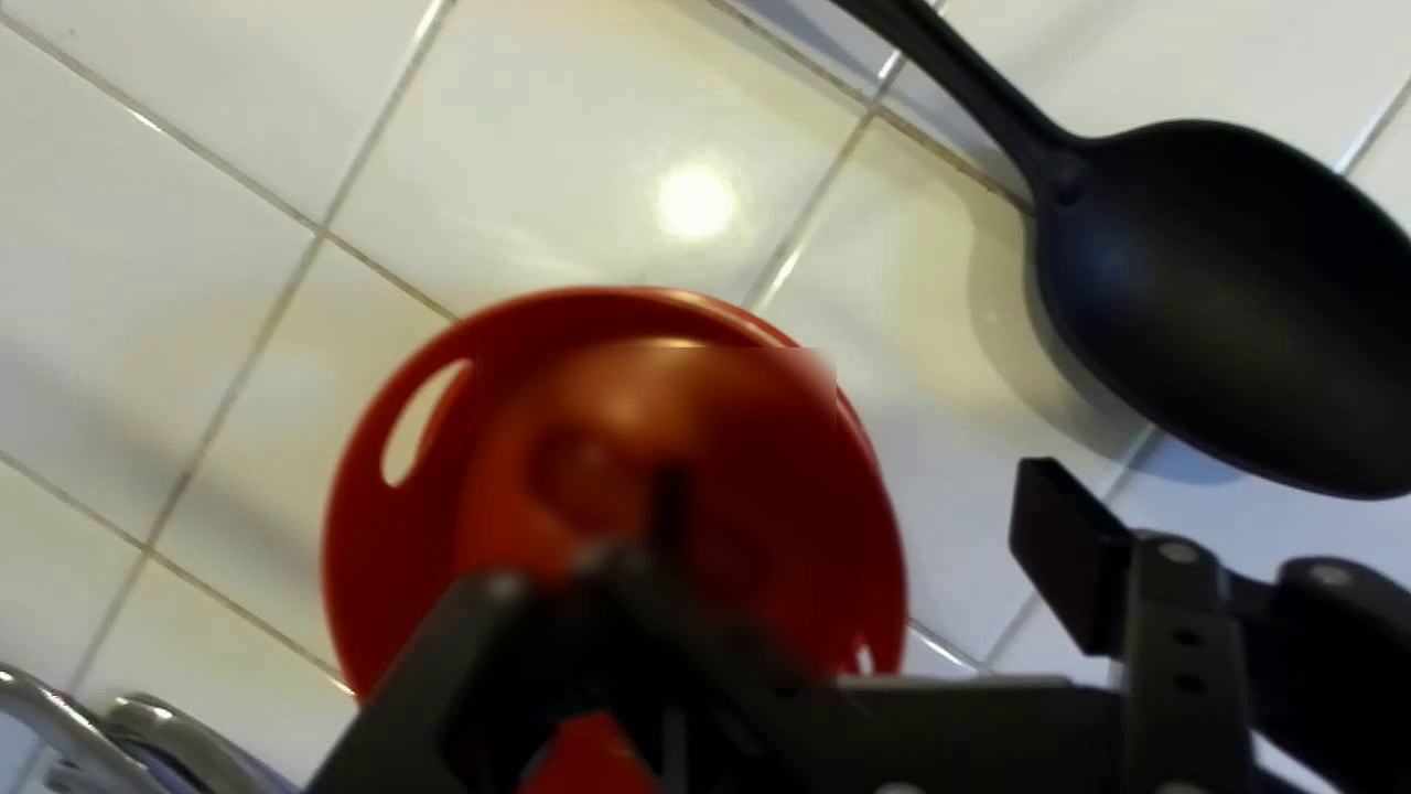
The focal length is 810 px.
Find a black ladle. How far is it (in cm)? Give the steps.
Position in the image: (1221, 263)
Edge pixels: (1074, 352), (1177, 121)
Apparent span = sqrt((1177 - 1074)^2 + (352 - 121)^2) = 253 px
True span ≈ 5.9 cm
Depth = focal length * true span / apparent span = 810 * 5.9 / 253 = 18.9 cm
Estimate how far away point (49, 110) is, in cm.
23.3
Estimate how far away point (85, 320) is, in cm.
23.9
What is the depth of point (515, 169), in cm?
22.3
